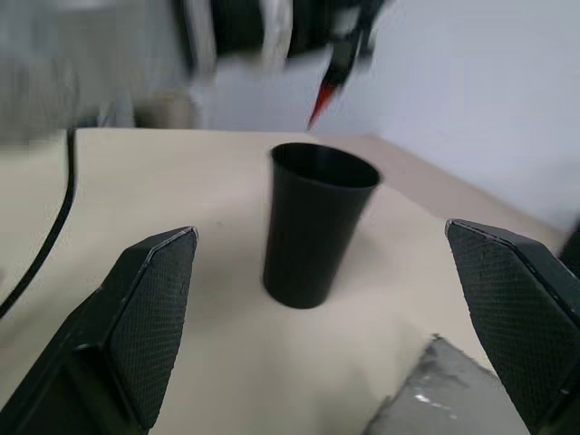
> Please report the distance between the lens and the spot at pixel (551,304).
6.1 centimetres
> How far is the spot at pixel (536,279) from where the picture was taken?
6.6 centimetres
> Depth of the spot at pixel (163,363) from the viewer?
7.5 centimetres
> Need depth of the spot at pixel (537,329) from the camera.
6.4 centimetres
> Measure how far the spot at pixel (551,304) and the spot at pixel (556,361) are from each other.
0.9 centimetres
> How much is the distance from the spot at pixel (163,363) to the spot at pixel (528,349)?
7.2 centimetres
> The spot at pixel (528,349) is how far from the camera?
6.7 centimetres
